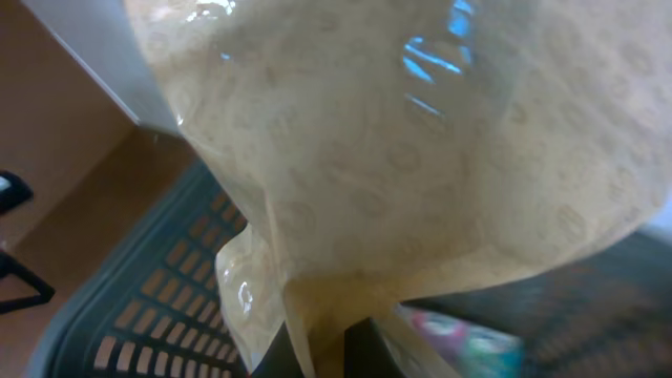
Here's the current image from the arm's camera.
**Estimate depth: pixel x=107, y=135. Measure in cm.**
The camera is 90 cm from pixel x=107, y=135.

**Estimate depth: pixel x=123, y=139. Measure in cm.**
The camera is 92 cm from pixel x=123, y=139.

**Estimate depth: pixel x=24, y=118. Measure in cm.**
The camera is 74 cm from pixel x=24, y=118.

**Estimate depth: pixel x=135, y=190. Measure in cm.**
The camera is 78 cm from pixel x=135, y=190.

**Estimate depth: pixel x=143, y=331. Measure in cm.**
The camera is 33 cm from pixel x=143, y=331.

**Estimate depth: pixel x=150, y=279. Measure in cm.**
The camera is 33 cm from pixel x=150, y=279.

